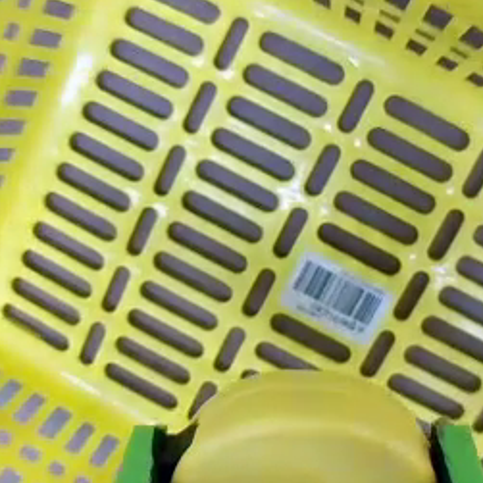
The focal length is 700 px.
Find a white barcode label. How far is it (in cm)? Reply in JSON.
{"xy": [351, 306], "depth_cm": 27.5}
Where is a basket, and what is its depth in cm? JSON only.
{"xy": [68, 56], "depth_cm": 26.0}
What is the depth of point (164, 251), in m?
0.278
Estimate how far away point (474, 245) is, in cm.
26.5
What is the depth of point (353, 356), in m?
0.279
